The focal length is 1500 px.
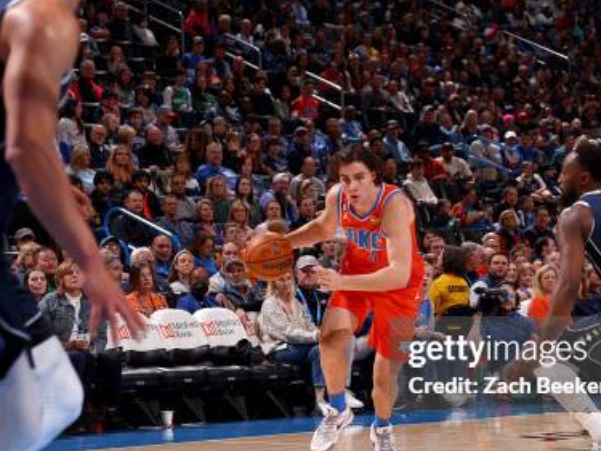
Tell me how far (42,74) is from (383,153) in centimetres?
1588

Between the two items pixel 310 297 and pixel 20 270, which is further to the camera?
pixel 310 297

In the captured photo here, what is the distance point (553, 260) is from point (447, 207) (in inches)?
115

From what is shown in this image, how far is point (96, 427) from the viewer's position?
38.7 ft

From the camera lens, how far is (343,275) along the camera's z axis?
9.18 metres

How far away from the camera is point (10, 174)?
3791 mm

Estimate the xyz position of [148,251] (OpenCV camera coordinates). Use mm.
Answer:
(-1236, 208, 12210)

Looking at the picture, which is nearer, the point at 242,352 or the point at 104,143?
the point at 242,352

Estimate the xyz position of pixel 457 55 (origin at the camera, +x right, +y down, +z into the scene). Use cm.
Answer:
(263, -284, 2525)

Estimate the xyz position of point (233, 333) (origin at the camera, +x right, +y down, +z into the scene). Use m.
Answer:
(-0.57, 0.91, 12.69)

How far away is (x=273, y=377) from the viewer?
503 inches

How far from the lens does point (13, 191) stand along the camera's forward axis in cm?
387

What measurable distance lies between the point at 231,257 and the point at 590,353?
5786 mm

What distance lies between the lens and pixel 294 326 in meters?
12.9

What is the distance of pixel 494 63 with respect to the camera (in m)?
25.9

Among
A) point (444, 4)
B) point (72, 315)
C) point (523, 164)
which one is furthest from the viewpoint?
point (444, 4)

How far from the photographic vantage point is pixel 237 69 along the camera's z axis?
754 inches

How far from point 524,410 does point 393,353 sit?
483cm

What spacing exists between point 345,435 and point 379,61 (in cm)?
1234

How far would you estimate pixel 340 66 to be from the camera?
21.7 metres

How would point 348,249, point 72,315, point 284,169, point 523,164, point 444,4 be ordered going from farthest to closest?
1. point 444,4
2. point 523,164
3. point 284,169
4. point 72,315
5. point 348,249

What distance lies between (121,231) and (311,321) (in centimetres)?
230

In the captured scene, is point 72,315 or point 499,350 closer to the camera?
point 72,315
